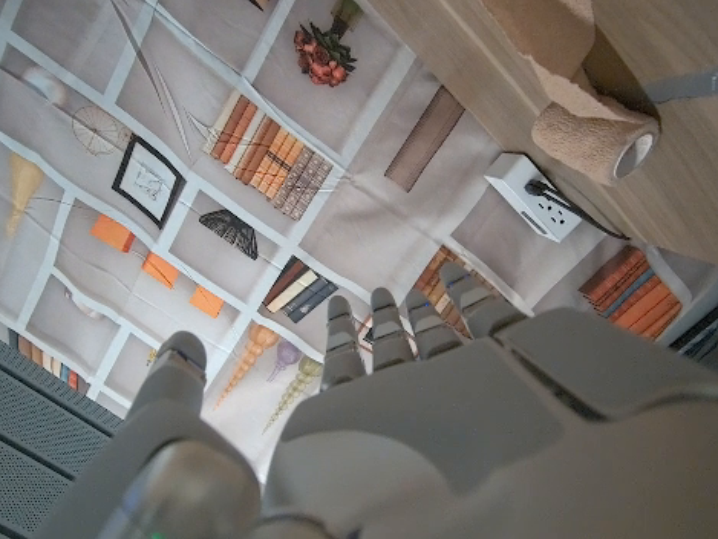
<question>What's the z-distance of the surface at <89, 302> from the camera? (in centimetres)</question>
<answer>60.7 cm</answer>
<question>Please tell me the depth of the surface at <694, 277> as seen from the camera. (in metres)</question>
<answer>0.613 m</answer>
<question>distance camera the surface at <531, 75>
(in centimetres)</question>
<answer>35.5 cm</answer>
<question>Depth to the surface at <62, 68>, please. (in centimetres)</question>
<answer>49.6 cm</answer>
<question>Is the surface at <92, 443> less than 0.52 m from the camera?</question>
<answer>no</answer>
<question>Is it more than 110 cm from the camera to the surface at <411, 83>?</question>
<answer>no</answer>
